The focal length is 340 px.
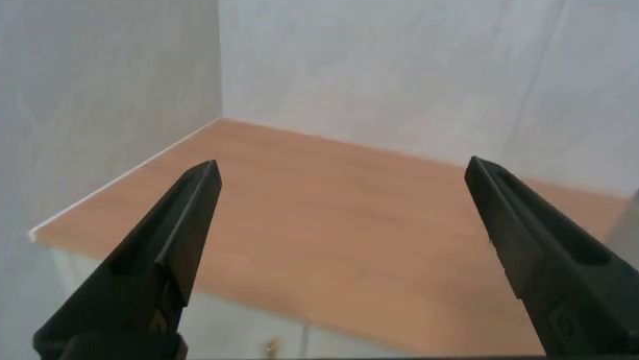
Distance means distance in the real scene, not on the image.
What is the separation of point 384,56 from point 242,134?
397 millimetres

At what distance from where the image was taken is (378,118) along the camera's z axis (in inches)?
35.11

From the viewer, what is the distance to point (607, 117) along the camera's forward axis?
2.511ft

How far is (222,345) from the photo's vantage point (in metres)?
0.507

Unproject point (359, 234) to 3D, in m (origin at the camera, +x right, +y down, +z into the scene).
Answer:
(0.065, 0.089, 0.561)

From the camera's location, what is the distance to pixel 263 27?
0.850 m

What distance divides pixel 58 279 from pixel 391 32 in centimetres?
81.3

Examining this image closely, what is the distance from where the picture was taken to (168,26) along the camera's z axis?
2.328 feet

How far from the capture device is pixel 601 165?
817 millimetres

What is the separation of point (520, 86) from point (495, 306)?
55.0 centimetres

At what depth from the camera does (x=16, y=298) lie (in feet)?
1.654

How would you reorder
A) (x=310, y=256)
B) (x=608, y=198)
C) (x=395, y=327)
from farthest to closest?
(x=608, y=198) > (x=310, y=256) > (x=395, y=327)

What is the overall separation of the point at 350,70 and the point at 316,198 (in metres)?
0.381

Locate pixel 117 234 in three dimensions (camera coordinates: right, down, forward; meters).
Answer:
(-0.305, 0.082, 0.511)

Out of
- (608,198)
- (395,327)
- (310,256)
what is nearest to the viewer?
(395,327)

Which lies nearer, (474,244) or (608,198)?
(474,244)

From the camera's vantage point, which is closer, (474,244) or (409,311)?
(409,311)

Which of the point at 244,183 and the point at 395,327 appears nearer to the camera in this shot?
the point at 395,327

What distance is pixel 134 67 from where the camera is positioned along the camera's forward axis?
648 mm

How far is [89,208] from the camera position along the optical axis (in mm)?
558

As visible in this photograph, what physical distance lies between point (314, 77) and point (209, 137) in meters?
0.305

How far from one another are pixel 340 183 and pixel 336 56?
0.339 metres

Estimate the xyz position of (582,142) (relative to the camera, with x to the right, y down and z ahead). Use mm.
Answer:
(625, -89, 803)
